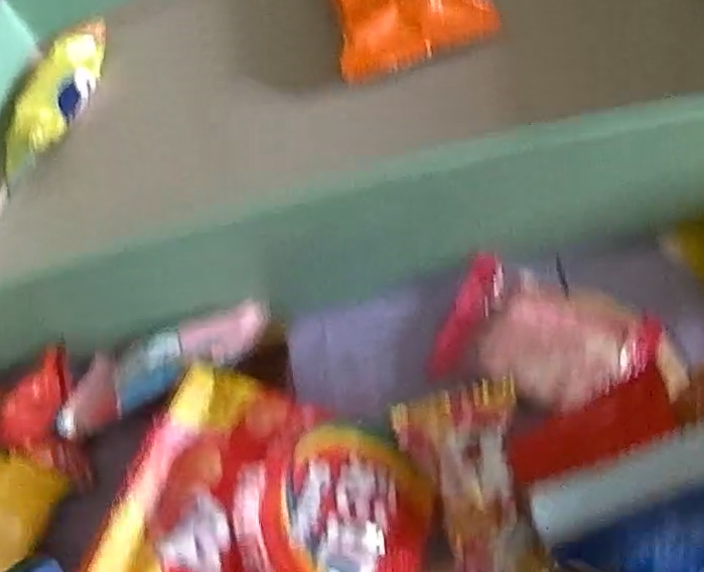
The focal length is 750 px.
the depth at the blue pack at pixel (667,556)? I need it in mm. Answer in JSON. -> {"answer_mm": 153}
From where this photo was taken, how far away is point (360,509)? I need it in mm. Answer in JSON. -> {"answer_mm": 197}
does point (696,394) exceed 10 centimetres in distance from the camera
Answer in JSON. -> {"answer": true}
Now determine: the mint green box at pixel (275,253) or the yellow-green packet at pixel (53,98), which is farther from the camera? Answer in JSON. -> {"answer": "yellow-green packet"}
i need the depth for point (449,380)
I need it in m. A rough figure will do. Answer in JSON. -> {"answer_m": 0.23}
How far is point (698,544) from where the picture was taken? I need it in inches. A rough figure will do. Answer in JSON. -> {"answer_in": 6}
